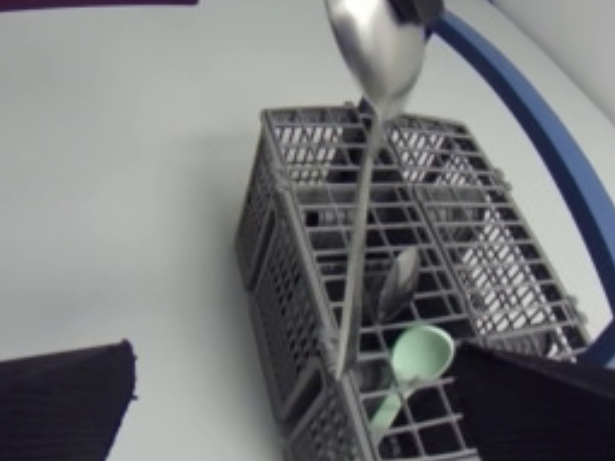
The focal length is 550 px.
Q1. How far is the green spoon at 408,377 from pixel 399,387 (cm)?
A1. 0.6 centimeters

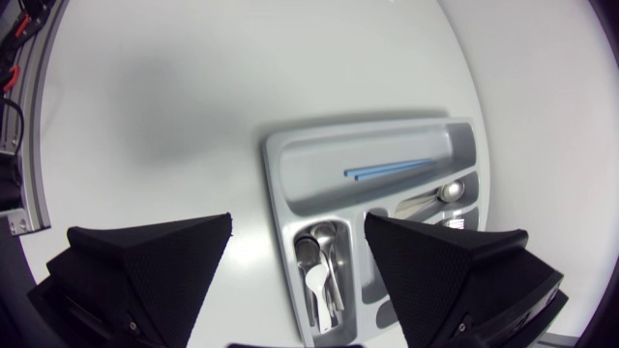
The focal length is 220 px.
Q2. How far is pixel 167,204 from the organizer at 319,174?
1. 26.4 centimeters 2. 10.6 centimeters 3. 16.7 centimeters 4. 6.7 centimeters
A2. 3.

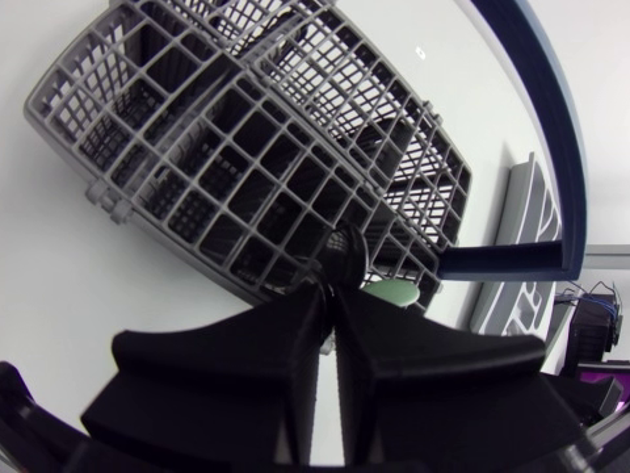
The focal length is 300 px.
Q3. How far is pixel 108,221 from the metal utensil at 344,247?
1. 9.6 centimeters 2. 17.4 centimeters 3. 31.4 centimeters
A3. 2.

